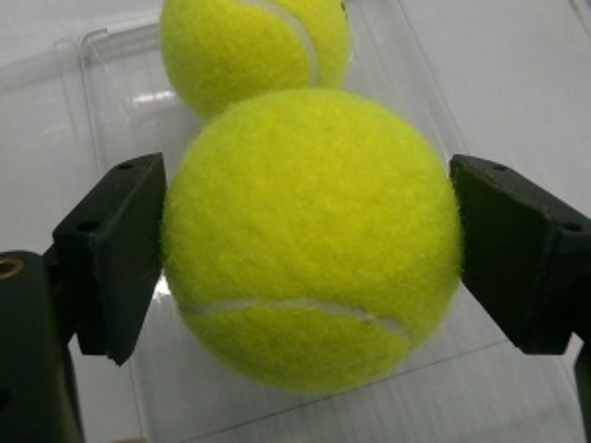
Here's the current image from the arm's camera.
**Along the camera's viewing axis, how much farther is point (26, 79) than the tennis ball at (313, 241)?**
11.6 centimetres.

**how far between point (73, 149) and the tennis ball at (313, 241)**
15.1 centimetres.

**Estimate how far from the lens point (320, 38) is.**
12.2 centimetres.

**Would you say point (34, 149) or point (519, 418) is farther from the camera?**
Point (34, 149).

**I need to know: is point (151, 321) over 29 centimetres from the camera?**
No.

